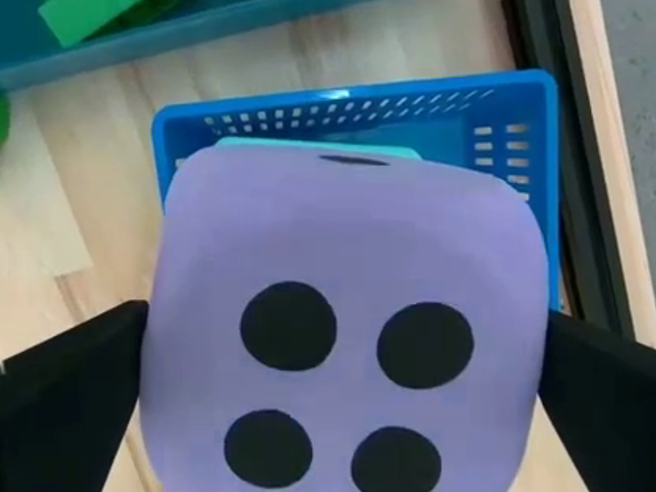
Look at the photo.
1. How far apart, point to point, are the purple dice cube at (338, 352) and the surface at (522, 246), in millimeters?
37 millimeters
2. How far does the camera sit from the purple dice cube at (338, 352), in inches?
3.7 inches
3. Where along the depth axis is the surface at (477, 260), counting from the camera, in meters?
0.090 meters
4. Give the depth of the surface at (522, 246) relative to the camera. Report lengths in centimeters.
9.2 centimeters
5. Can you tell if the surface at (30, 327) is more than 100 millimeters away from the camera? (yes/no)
yes
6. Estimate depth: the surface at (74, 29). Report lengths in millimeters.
195 millimeters
